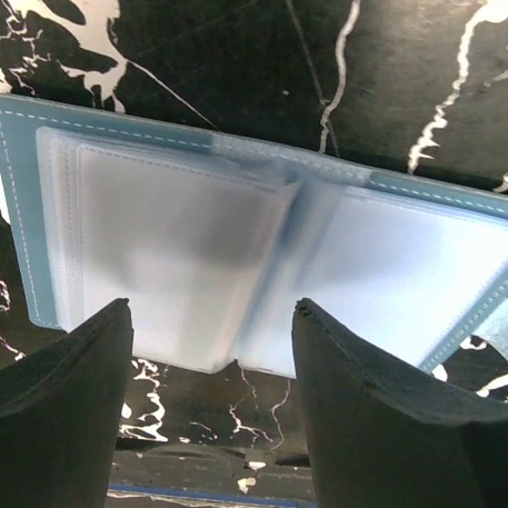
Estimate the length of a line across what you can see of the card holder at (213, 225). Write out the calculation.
Actual size ≈ 16.1 cm
Edge pixels: (8, 211), (493, 308)
Size in pixels = √((493 − 8)² + (308 − 211)²) = 495 px
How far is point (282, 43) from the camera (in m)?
0.110
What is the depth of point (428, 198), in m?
0.130
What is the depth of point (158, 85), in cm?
12.0
